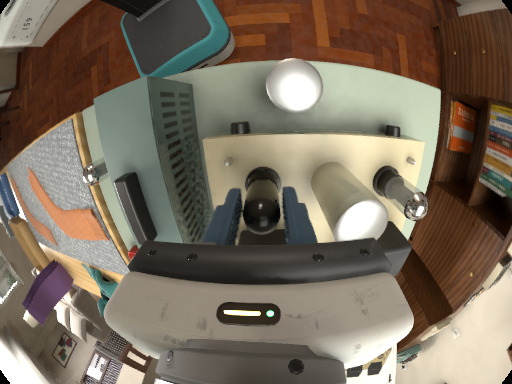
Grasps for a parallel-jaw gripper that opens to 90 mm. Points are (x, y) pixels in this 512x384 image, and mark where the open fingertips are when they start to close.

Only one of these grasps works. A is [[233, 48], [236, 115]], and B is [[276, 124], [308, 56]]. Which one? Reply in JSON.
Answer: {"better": "B", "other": "misses"}

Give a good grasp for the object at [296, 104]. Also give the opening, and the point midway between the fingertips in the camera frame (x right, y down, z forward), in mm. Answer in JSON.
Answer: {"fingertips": [[268, 60], [311, 117]], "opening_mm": 66, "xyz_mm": [31, -92, 148]}

